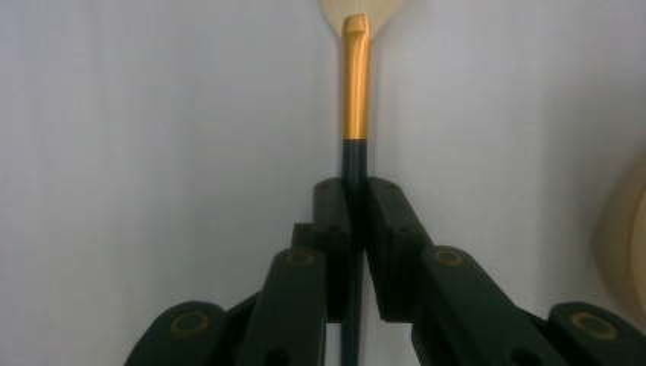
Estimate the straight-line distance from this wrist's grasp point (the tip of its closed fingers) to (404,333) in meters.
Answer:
0.047

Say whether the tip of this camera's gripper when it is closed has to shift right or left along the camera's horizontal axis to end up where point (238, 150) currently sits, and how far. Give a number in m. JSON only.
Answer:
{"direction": "left", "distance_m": 0.035}

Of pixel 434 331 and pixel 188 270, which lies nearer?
pixel 434 331

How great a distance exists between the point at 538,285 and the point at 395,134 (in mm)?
70

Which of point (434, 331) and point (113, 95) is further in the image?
point (113, 95)

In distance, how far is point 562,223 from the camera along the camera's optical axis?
0.106 m

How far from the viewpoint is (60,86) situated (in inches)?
4.07

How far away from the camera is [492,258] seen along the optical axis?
0.108m

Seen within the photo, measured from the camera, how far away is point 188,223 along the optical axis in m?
0.109

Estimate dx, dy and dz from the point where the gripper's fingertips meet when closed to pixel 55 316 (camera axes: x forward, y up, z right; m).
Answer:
(0.002, -0.038, -0.102)

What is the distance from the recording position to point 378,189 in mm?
87

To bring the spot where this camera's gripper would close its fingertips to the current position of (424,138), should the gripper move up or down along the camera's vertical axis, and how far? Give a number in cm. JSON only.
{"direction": "up", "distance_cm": 2.3}

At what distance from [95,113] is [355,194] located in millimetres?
86

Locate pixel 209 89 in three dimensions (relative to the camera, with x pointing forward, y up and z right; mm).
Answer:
(103, 30, -35)

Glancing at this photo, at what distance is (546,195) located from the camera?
0.105 meters

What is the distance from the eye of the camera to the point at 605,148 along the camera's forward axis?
10.3cm

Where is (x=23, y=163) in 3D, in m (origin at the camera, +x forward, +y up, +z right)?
(0.107, 0.007, -0.097)

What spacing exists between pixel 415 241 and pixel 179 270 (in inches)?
3.20

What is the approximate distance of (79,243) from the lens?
111 millimetres

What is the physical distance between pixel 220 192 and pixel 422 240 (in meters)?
0.066

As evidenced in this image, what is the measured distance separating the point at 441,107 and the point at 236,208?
7.2cm

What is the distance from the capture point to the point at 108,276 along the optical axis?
0.368 ft

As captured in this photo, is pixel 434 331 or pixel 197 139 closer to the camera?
pixel 434 331

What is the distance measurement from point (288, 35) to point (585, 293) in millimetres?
128

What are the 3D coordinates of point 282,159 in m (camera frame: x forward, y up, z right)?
(0.105, 0.008, -0.012)
